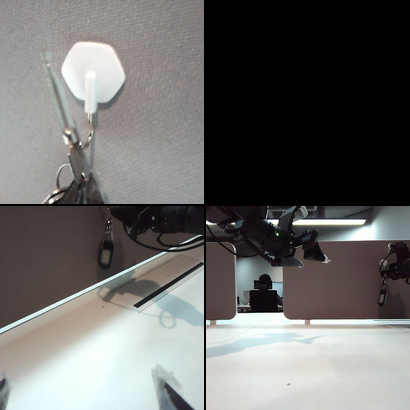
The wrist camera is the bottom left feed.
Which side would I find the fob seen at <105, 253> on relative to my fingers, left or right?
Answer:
right
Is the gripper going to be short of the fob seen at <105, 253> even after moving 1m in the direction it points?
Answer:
No
